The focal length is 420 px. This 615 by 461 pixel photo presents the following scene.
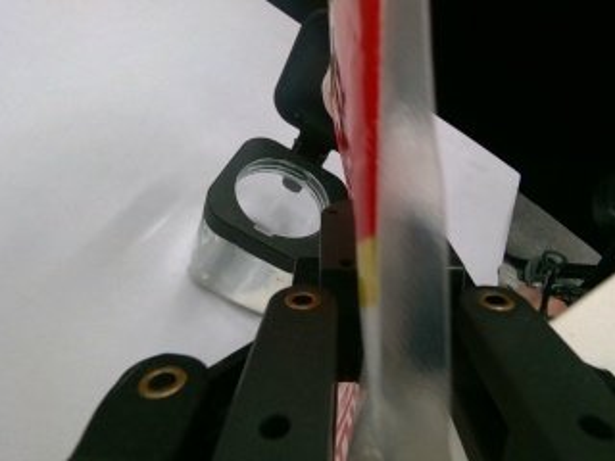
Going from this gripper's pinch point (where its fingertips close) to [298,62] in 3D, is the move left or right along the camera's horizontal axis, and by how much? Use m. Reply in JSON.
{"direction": "left", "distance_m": 0.021}

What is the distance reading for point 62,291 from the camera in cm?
25.1

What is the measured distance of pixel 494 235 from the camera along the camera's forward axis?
0.417 m

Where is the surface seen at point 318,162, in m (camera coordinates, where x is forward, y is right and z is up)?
(0.270, 0.007, 0.044)

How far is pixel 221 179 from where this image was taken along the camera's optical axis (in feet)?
0.761

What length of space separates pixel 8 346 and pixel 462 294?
0.800 feet

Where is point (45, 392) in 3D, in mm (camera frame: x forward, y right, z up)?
(222, -135, -84)

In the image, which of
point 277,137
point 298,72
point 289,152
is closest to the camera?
point 298,72

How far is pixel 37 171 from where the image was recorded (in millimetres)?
285

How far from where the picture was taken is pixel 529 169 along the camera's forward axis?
1194mm

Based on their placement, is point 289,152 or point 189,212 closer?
point 289,152

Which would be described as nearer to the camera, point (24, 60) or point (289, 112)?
point (289, 112)

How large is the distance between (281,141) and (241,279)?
17.2 centimetres

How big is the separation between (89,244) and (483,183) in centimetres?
38.7

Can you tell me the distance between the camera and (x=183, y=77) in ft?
1.248

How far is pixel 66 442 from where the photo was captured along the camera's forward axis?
214mm

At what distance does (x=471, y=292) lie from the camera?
7.8cm

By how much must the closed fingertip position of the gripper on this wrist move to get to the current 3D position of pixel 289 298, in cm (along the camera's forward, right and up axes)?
(-3.2, -1.9, -1.1)

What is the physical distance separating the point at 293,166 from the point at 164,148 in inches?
5.02

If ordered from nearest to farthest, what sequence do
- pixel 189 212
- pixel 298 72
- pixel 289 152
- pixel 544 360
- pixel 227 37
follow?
pixel 544 360 < pixel 298 72 < pixel 289 152 < pixel 189 212 < pixel 227 37

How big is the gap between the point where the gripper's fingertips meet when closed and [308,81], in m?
0.156

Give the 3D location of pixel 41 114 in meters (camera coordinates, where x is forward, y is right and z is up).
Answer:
(0.309, -0.191, 0.084)

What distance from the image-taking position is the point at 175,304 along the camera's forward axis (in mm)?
270

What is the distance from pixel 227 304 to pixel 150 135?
15.1cm

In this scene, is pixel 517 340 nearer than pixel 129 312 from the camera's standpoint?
Yes

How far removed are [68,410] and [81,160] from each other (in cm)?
16.7

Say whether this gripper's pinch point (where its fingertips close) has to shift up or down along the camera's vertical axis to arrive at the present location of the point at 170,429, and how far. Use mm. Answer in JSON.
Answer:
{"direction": "down", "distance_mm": 23}
